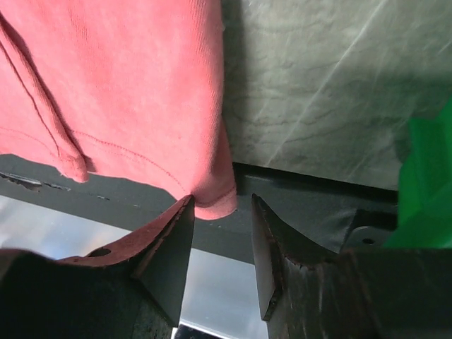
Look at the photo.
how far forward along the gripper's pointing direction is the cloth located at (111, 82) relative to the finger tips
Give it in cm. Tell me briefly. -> The cloth located at (111, 82): 3.2 cm.
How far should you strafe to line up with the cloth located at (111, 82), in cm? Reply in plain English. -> 5.1 cm left to line up with the cloth located at (111, 82).
